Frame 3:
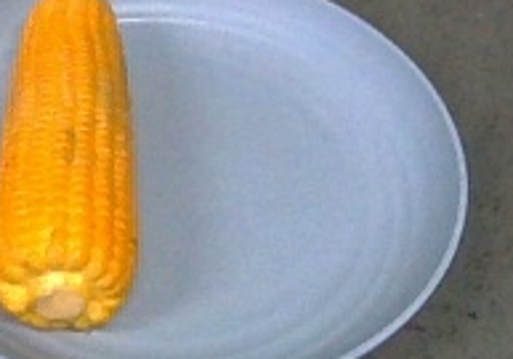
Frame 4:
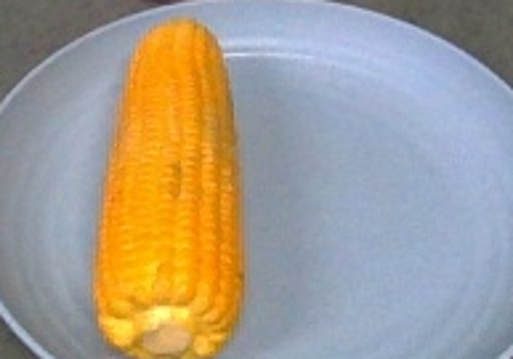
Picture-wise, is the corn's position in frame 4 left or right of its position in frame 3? Right.
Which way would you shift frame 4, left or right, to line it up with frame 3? Left.
